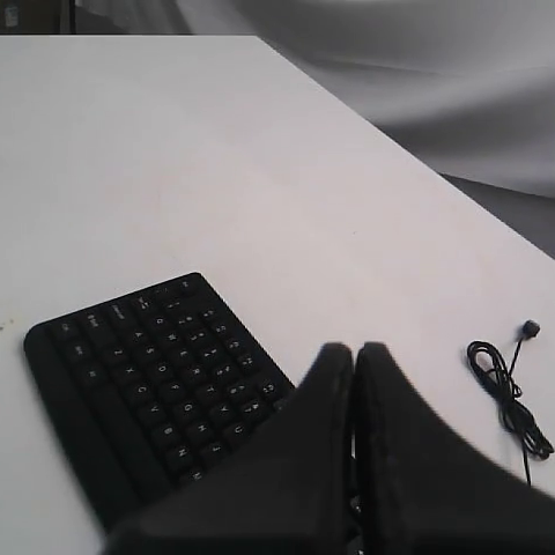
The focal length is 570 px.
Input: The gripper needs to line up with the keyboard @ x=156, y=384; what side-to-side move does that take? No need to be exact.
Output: 131 mm left.
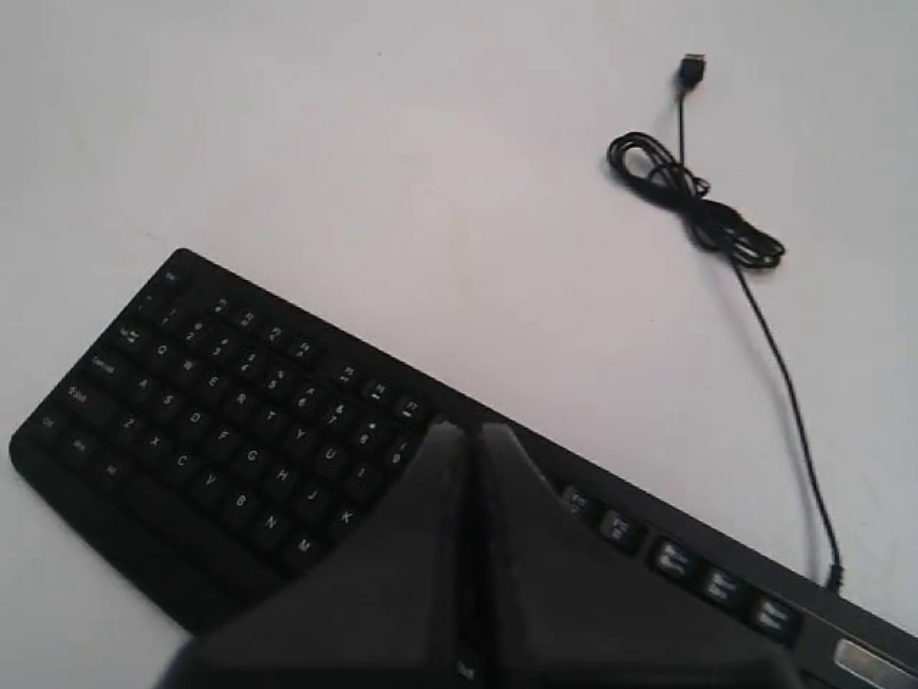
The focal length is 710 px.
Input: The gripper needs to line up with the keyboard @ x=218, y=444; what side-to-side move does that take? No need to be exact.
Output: 112 mm left.
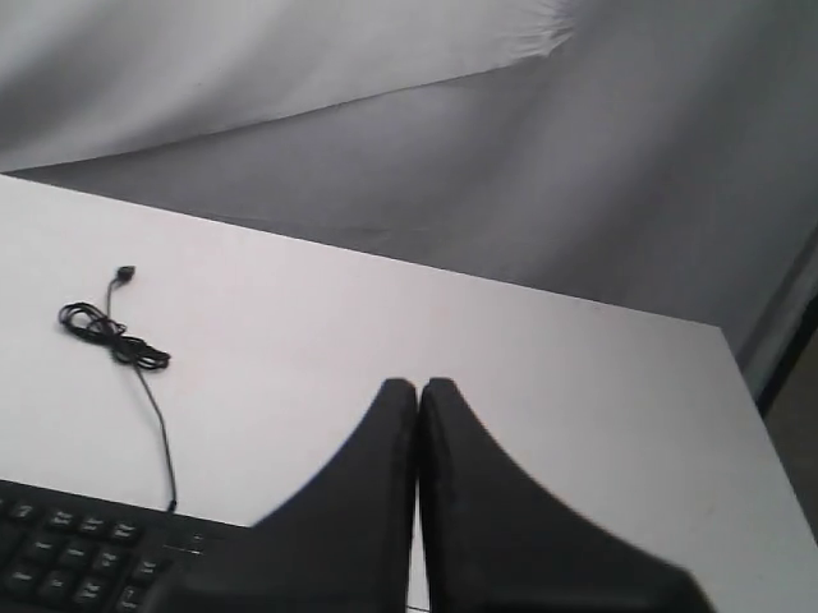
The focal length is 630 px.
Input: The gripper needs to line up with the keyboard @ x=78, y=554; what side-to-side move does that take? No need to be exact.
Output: 189 mm left.
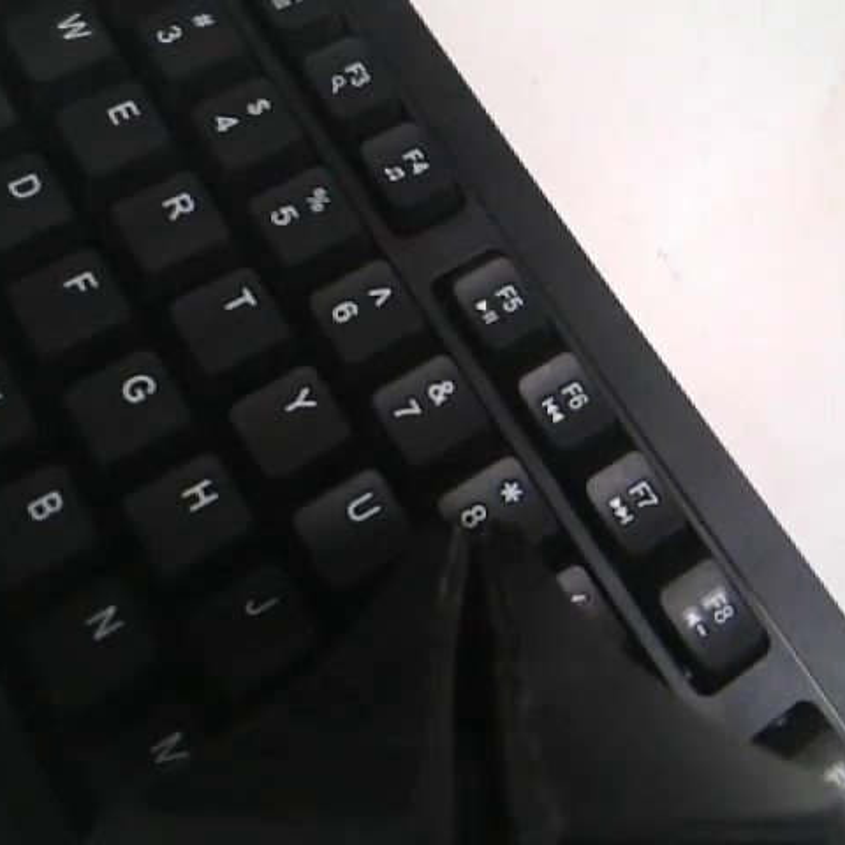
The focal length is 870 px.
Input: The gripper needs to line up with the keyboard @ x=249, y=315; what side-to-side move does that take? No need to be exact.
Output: 33 mm left.
